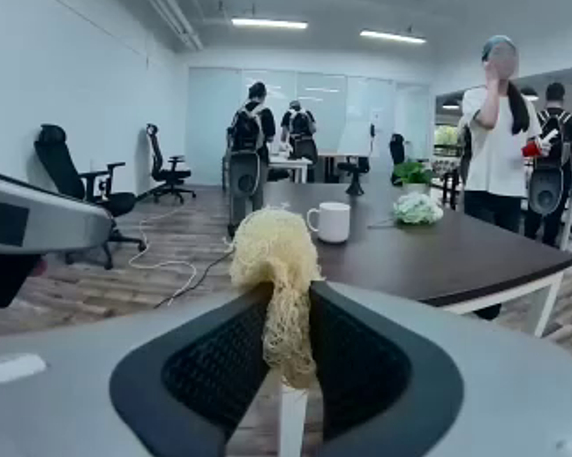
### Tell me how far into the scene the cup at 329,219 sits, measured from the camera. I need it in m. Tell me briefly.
0.69 m or so.

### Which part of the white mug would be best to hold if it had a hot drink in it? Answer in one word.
Handle

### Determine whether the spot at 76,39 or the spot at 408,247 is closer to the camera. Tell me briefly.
It looks like the spot at 408,247 is nearer.

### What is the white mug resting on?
The white mug is on the dark-topped table.

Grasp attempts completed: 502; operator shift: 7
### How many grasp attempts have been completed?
502 grasp attempts have been completed.

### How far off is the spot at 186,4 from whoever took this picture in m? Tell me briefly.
Roughly 3.51 m.

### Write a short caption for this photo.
A gripper holds a pale, stringy bundle in an office where several people are standing.

